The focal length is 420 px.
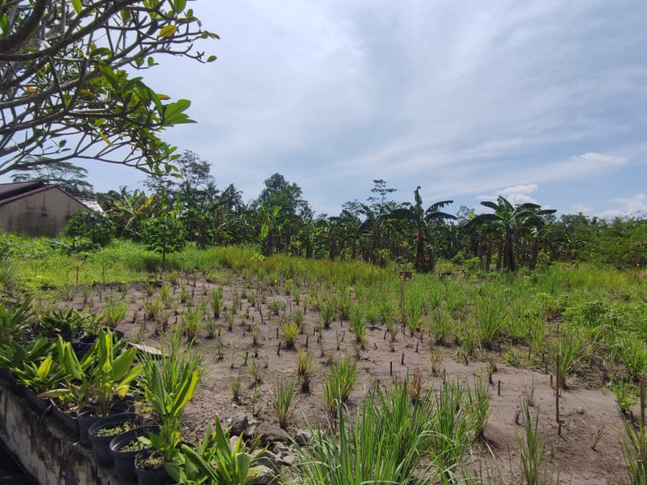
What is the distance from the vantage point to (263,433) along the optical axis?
2602 millimetres

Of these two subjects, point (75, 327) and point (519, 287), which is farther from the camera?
point (519, 287)

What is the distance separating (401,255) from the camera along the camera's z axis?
23533 mm

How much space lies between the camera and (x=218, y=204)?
75.8 ft

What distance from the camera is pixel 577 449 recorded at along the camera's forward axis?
2696mm

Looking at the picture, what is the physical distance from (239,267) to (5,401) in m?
8.71

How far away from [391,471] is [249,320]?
497cm

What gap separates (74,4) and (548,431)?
167 inches

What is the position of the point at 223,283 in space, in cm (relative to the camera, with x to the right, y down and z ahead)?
(-237, 97, 1025)

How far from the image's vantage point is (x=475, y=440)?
2728mm

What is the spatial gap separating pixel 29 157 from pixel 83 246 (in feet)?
50.7

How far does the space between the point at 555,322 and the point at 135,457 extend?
6512mm

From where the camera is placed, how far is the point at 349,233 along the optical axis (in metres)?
23.3

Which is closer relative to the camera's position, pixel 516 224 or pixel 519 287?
pixel 519 287

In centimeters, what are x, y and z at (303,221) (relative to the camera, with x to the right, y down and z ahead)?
(-111, -119, 2402)

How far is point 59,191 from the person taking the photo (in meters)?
27.6

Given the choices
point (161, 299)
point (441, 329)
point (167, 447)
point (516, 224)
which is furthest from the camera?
point (516, 224)

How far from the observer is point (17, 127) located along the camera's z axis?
2952 mm

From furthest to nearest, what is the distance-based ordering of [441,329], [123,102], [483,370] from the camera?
[441,329] → [483,370] → [123,102]

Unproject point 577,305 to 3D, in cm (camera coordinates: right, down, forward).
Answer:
(449, 111, 710)

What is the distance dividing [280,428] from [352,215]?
61.5 feet

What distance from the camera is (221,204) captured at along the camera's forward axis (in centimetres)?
2326

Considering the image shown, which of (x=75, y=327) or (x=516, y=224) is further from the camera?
(x=516, y=224)
